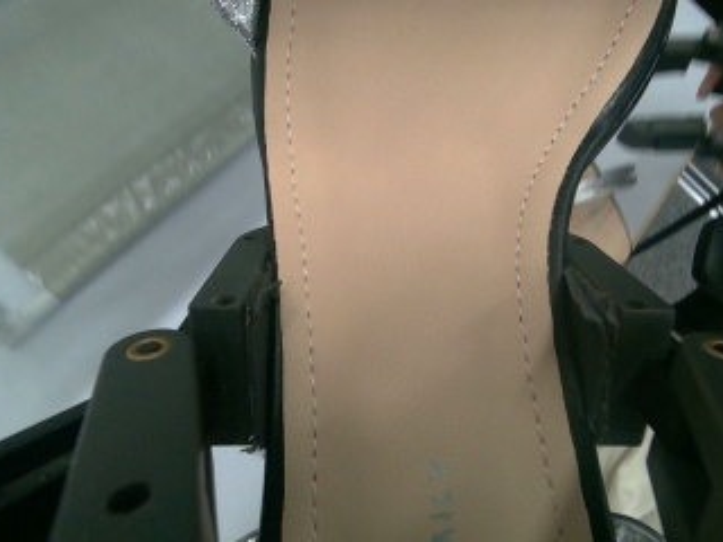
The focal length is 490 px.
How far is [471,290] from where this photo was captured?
86 mm

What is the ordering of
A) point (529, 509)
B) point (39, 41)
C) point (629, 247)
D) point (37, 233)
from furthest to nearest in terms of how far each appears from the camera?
point (629, 247), point (39, 41), point (37, 233), point (529, 509)

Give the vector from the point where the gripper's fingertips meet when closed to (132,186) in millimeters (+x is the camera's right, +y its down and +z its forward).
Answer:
(-151, -53, 188)

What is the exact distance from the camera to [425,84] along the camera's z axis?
89 mm

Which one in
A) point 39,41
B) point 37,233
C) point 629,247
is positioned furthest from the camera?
point 629,247

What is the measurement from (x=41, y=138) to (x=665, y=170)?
18.43 inches

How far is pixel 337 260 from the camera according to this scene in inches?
3.44

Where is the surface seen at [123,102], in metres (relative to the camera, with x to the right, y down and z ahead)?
(-0.149, -0.105, 0.311)

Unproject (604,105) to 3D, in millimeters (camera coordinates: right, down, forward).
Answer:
(43, -30, 85)

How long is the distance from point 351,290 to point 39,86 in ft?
1.015

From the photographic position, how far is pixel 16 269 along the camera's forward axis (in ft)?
0.902

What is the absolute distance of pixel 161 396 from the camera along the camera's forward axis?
0.206 ft

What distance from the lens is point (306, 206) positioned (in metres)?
0.089

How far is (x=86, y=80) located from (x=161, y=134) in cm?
5.5

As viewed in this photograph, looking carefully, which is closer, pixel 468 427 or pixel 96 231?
pixel 468 427

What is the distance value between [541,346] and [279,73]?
0.224ft

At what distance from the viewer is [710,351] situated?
69mm

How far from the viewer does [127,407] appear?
0.061 meters

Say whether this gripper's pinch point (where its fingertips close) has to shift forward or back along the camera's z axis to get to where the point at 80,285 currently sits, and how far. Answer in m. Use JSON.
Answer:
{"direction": "forward", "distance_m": 0.171}

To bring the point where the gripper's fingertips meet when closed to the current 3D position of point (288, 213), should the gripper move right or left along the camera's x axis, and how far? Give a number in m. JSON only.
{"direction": "left", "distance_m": 0.027}

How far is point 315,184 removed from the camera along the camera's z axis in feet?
0.292

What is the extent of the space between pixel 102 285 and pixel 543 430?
271 mm

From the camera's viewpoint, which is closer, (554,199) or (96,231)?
(554,199)

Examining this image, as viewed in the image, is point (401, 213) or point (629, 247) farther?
point (629, 247)

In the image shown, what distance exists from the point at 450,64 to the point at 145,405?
0.075m

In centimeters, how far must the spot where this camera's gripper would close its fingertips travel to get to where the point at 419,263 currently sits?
2.5

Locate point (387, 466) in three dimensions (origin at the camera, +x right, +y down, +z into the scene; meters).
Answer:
(0.004, 0.033, 0.082)
